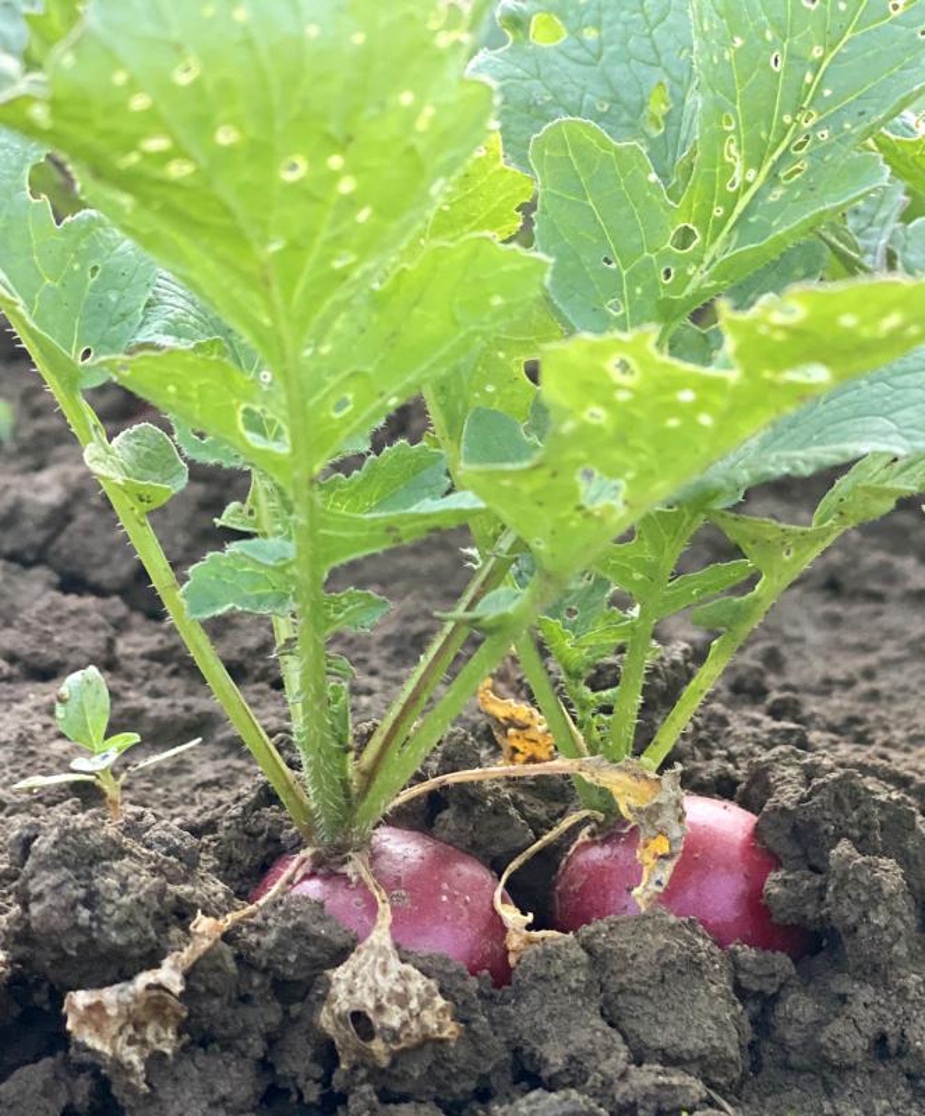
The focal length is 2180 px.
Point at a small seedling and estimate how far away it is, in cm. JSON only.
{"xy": [94, 740], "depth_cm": 31.8}
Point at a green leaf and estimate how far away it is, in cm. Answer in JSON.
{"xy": [600, 226], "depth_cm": 30.6}
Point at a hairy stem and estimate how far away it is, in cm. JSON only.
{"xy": [186, 624], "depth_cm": 31.5}
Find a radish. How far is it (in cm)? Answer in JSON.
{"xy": [416, 899], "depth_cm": 30.8}
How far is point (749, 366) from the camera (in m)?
0.244
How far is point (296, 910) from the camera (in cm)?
29.8
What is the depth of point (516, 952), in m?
0.306
